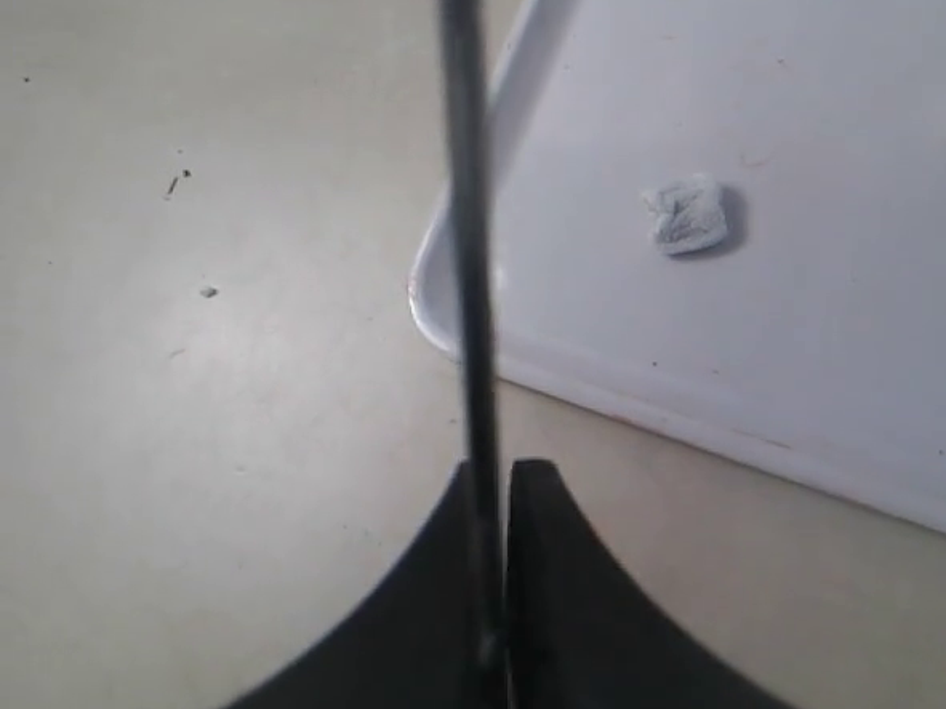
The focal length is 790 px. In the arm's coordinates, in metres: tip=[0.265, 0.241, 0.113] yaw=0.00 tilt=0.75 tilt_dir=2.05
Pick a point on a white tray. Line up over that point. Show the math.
White tray: pixel (837, 349)
Spot straight below the gripper: (666, 533)
Gap right in the image: about 0.052 m
Gap up in the image: about 0.052 m
Image right, in the arm's axes = (cos(yaw), sin(yaw)) = (cos(0.00), sin(0.00)) = (1.000, 0.000)
Image up, in the arm's axes = (-sin(yaw), cos(yaw)) = (0.000, 1.000)
Move = gap right * image right + gap up * image up = 0.052 * (1.000, 0.000) + 0.052 * (0.000, 1.000) = (0.052, 0.052) m
Target = tip + move = (0.265, 0.241) + (0.052, 0.052) = (0.317, 0.293) m
Length of the move = sqrt(0.052^2 + 0.052^2) = 0.074 m
Already lined up (within 0.02 m)? 0.074 >= 0.02, so no
